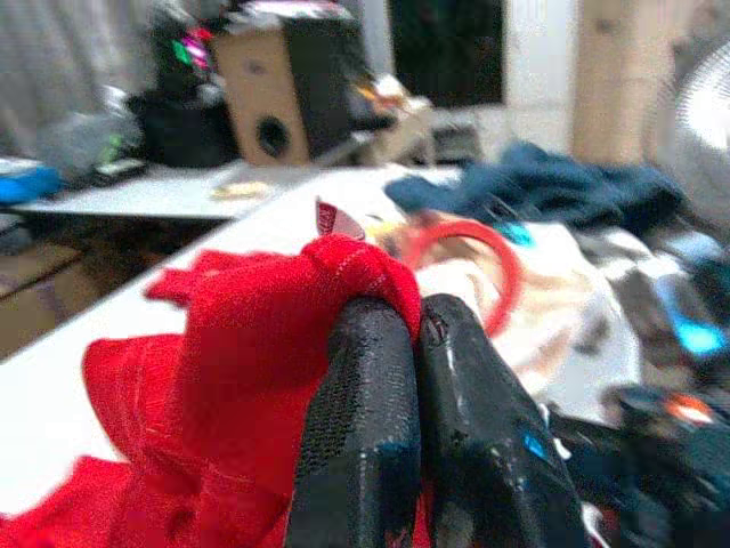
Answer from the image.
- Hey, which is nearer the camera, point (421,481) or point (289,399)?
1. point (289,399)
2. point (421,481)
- 2
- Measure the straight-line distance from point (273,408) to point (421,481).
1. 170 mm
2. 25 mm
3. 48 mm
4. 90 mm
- 3
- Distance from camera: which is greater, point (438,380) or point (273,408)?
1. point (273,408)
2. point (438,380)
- 1
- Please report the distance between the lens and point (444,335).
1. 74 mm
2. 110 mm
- 1
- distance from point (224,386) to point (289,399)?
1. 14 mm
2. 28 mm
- 1
